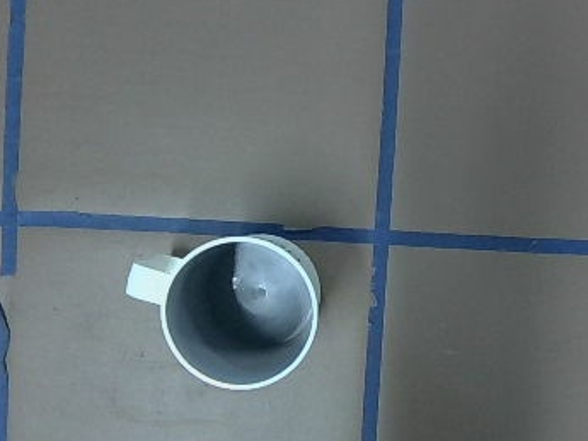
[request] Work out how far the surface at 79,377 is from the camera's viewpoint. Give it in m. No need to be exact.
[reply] 0.53 m.
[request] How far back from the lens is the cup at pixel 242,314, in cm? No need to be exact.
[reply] 53 cm.
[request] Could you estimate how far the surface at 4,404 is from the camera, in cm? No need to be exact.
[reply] 54 cm.
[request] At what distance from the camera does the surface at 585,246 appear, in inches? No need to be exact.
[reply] 20 in.
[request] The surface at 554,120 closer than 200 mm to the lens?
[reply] Nope.
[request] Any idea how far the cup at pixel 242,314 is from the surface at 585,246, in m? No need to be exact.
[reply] 0.23 m.
